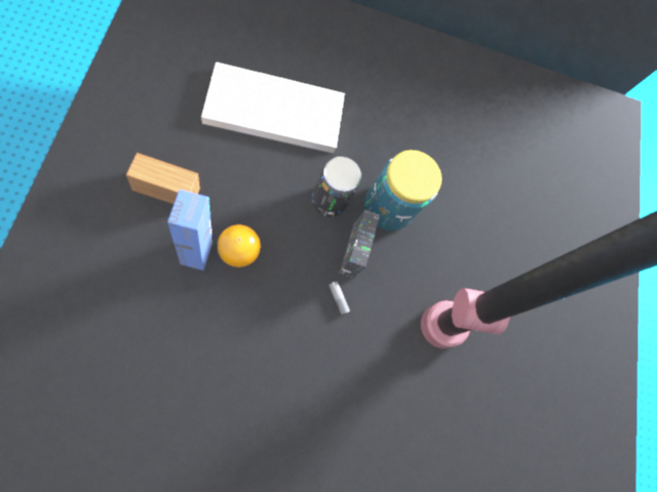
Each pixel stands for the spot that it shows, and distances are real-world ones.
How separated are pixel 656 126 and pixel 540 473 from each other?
173.0cm

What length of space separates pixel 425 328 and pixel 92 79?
2.195ft

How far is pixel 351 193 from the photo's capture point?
2.472ft

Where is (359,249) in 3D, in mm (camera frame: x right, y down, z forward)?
(46, 5, 746)

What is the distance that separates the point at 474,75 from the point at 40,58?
132.6cm

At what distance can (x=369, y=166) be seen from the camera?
2.870ft

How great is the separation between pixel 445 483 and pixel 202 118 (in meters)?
0.675

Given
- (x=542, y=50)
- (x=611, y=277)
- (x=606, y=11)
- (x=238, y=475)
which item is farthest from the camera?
(x=542, y=50)

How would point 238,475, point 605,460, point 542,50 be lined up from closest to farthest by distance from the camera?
point 238,475
point 605,460
point 542,50

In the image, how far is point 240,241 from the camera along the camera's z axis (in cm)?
73.0

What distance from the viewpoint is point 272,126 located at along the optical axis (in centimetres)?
83.7

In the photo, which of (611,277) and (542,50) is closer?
(611,277)

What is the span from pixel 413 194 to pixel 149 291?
409mm

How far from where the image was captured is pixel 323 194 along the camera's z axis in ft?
2.502

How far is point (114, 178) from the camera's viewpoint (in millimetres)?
781

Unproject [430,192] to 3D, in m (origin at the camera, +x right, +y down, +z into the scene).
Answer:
(0.148, -0.078, 0.733)

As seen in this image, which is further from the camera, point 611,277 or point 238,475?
point 238,475

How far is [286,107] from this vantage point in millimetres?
854

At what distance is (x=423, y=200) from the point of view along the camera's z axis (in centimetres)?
72.9

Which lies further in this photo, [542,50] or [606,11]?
[542,50]

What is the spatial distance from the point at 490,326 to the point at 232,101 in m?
0.535

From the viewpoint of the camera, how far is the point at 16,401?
2.182 feet

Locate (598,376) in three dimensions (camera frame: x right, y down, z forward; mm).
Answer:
(449, 217, 838)
